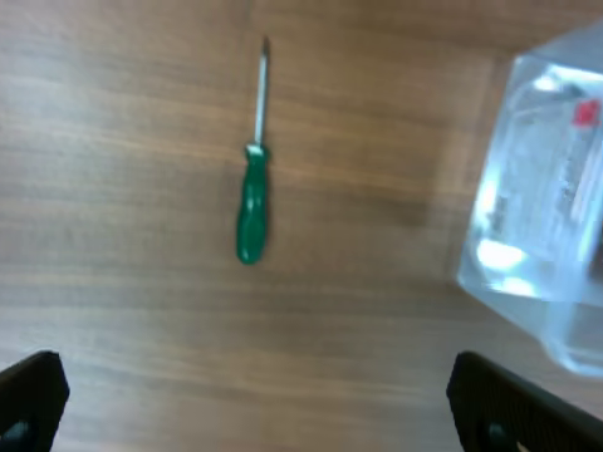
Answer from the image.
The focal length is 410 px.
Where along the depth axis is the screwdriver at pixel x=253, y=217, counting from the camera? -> Roughly 246 mm
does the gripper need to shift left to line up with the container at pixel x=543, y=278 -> No
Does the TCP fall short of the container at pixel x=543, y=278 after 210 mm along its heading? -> No
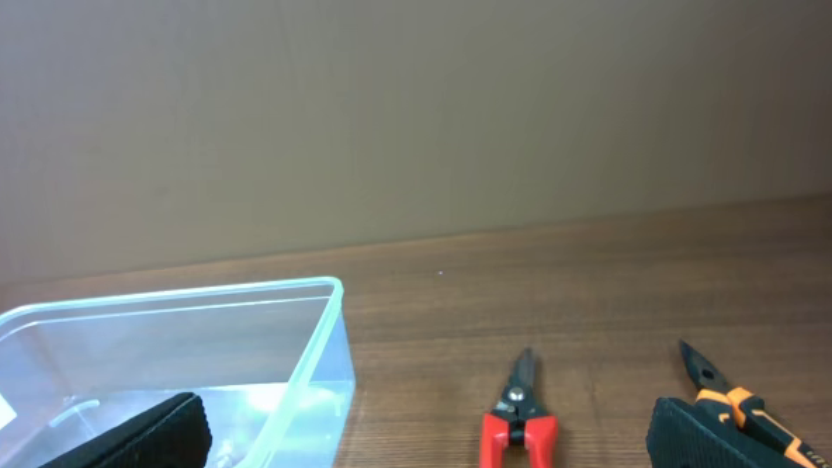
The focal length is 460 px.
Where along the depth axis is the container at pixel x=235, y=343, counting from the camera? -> Roughly 375 mm
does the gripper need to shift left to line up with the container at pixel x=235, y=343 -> Yes
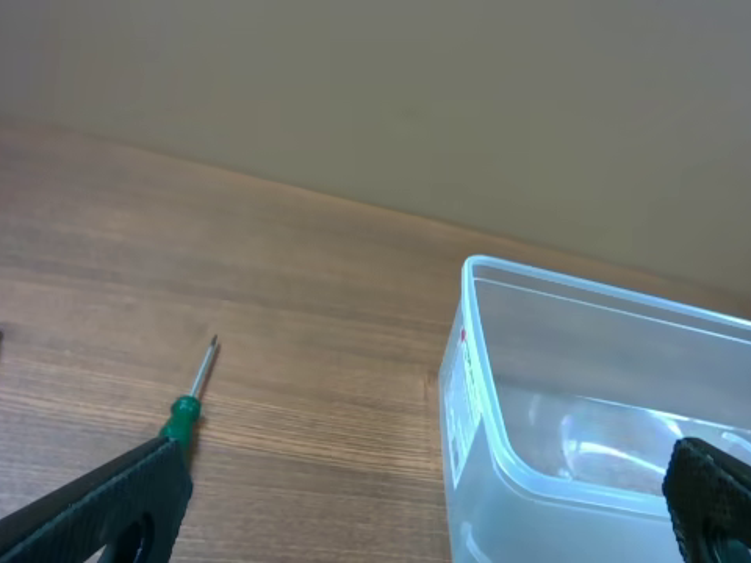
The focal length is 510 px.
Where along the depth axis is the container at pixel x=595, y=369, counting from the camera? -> Roughly 384 mm
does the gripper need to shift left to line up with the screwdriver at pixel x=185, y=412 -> Yes
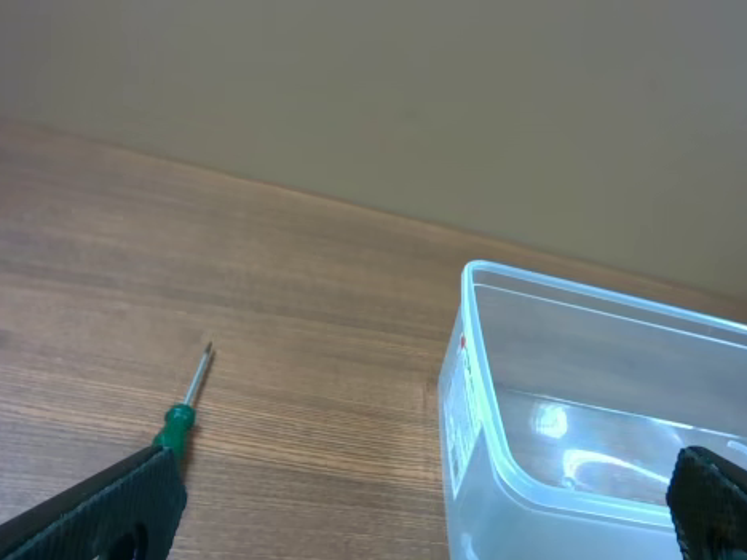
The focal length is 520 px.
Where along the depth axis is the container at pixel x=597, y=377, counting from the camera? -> Roughly 384 mm
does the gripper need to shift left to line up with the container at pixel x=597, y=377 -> No
